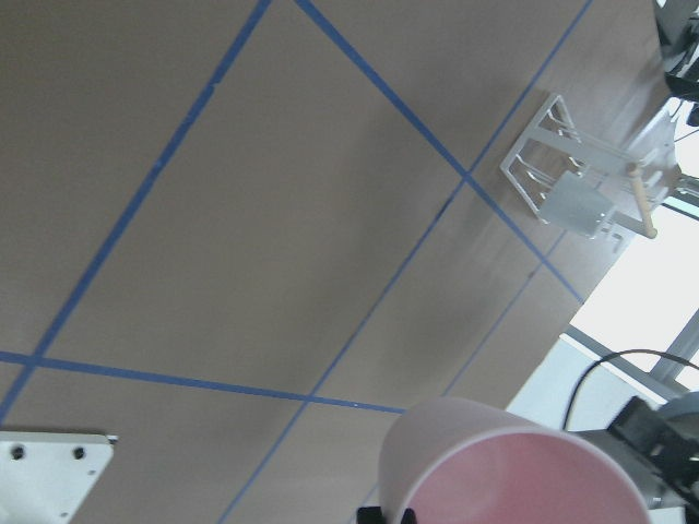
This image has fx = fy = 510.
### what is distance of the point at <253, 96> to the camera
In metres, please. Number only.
0.457

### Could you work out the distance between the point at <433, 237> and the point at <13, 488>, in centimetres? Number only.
57.5

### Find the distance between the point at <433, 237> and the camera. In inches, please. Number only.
29.2

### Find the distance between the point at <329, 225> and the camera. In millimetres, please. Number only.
597

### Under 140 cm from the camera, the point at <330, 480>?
Yep.

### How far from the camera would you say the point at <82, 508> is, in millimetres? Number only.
573

